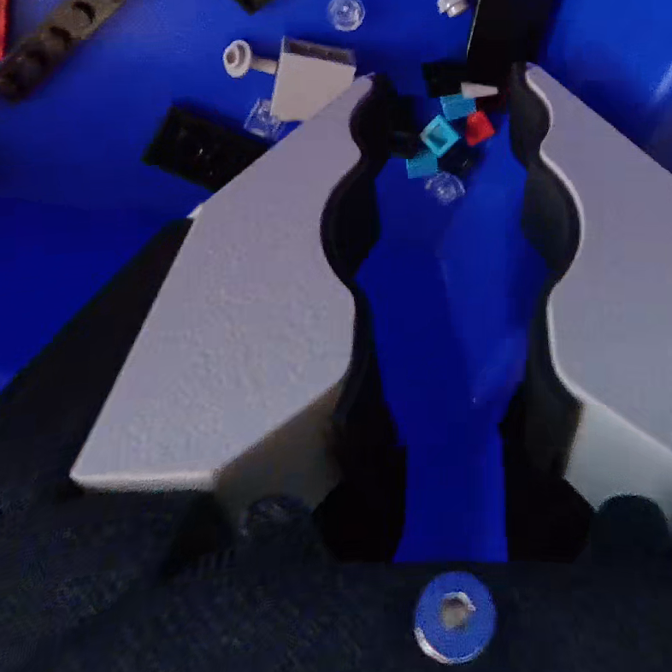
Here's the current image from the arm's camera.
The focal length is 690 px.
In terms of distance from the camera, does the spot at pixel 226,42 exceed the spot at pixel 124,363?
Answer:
yes
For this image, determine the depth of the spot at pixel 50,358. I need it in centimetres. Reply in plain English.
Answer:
8.4 cm, roughly.
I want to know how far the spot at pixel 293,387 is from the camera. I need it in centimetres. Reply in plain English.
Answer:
Maybe 7.7 cm.
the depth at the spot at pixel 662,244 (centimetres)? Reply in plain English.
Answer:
It's roughly 8.4 cm from the lens.
